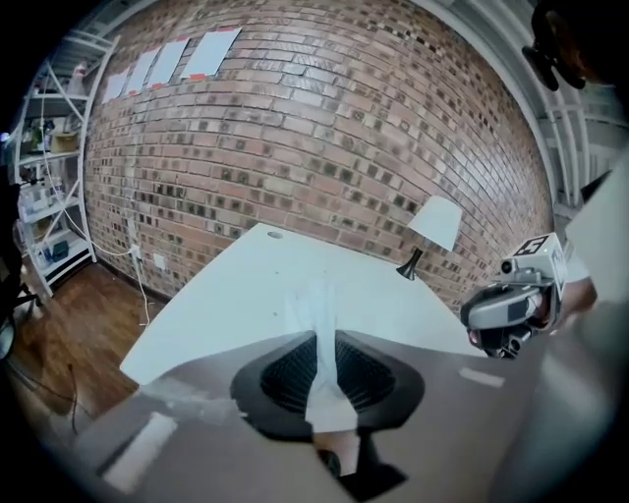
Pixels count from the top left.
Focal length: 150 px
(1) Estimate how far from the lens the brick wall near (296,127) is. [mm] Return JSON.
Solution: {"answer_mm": 448}
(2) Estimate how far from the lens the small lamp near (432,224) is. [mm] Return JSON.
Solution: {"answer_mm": 473}
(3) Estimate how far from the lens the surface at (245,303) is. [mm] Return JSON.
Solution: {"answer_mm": 233}
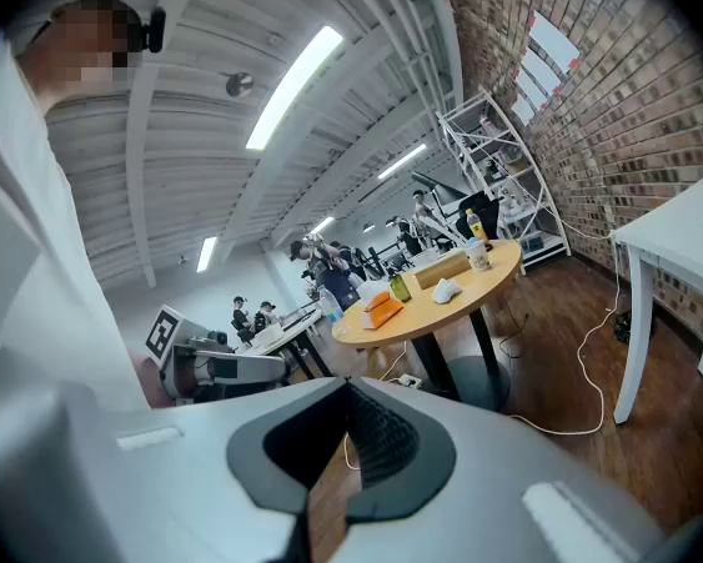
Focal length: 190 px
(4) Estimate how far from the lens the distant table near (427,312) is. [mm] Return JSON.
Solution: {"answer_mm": 563}
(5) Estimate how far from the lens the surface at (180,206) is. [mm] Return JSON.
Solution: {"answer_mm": 2092}
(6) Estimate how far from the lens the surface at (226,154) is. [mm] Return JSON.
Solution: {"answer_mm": 1901}
